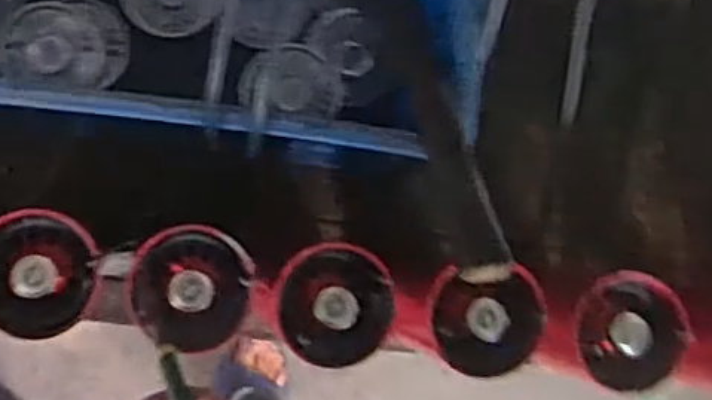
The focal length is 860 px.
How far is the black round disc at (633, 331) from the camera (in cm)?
56.2
